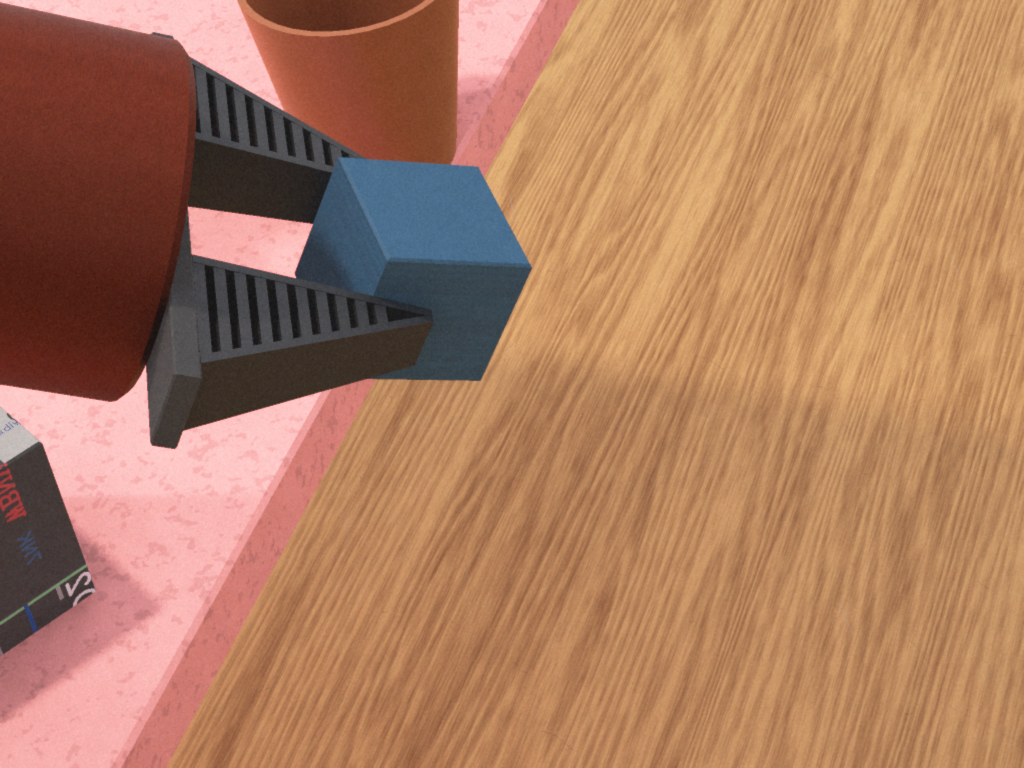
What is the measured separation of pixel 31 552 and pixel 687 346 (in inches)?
45.58

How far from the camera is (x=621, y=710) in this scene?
1605 mm

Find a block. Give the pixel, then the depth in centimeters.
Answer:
(422, 255), 52.6 centimeters

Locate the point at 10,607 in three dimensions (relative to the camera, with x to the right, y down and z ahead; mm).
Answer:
(-164, 73, 754)

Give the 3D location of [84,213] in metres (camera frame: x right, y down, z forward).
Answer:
(-0.090, -0.036, 0.484)

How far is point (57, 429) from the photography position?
0.840 m

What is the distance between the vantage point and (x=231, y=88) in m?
0.567

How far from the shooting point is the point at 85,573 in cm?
77.1

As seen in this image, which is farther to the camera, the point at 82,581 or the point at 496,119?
the point at 496,119

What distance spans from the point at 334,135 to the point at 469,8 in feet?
0.470

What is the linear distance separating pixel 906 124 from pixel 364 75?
1.250m

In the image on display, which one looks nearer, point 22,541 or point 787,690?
point 22,541

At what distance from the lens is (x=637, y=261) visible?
1.947m

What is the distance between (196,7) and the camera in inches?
40.54

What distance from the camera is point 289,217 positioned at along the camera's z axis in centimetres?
56.4

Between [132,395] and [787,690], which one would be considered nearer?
[132,395]

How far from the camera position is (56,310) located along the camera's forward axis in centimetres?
49.0

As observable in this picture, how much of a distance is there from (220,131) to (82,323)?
0.078 metres
